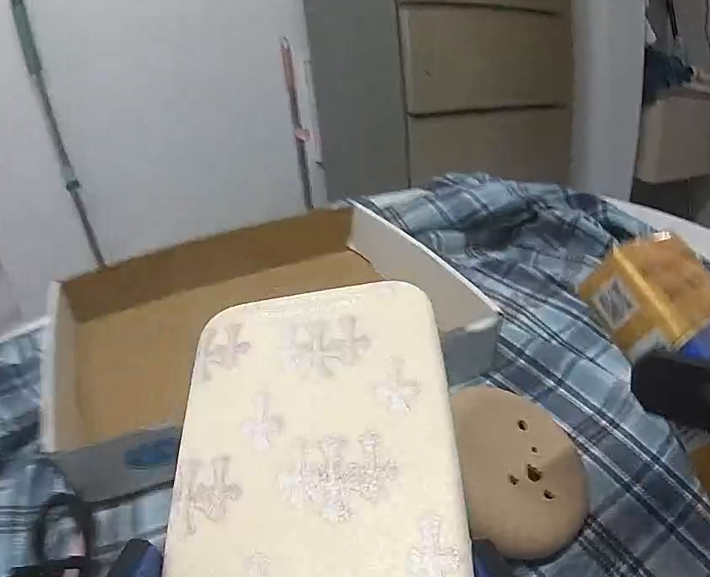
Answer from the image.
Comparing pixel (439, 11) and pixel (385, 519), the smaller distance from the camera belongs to pixel (385, 519).
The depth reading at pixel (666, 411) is 11.8 cm.
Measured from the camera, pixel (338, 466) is 11.3 cm away.
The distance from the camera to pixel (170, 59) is 120.4 cm.
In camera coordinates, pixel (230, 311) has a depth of 15.7 cm.
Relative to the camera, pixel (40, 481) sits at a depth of 23.0 cm.
